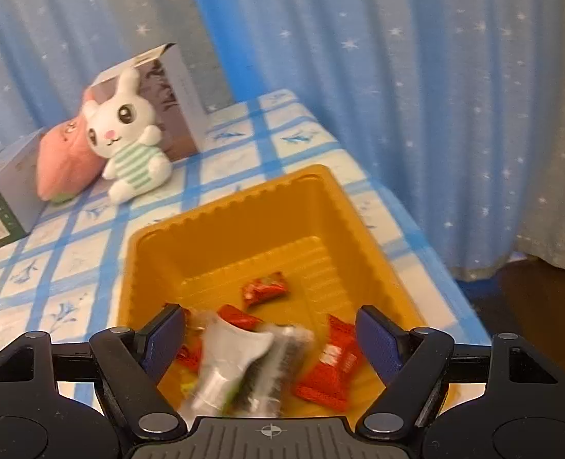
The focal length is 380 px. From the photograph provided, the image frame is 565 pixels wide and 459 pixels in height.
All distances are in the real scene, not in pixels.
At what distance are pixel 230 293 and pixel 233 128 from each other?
0.392 meters

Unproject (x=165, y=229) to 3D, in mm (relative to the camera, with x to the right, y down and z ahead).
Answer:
(-117, 0, 377)

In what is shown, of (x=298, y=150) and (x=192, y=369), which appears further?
(x=298, y=150)

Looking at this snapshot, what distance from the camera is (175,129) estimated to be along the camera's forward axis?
1.950 feet

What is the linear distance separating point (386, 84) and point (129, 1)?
0.541m

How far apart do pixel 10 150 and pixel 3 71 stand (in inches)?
10.41

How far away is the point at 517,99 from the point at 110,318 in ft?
2.980

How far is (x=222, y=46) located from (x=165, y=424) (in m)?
0.805

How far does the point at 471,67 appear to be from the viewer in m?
0.715

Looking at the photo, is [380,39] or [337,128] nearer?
[380,39]

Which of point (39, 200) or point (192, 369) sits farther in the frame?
point (39, 200)

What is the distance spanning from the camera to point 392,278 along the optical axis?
24.9cm

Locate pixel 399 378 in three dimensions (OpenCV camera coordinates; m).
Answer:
(0.024, 0.031, 0.073)

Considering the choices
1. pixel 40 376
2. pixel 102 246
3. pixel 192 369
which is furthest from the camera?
pixel 102 246

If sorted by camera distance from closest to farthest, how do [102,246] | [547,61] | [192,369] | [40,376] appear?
[40,376] < [192,369] < [102,246] < [547,61]

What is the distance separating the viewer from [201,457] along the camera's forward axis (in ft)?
0.163

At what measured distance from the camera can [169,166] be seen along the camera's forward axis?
0.541 m

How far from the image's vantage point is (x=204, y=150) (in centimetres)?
63.9

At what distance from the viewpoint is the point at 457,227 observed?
98.5cm

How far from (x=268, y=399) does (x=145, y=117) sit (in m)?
0.439

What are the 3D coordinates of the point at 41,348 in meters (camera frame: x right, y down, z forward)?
(-0.055, 0.028, 0.074)

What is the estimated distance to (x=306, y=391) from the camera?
0.253 m

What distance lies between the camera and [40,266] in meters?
0.503
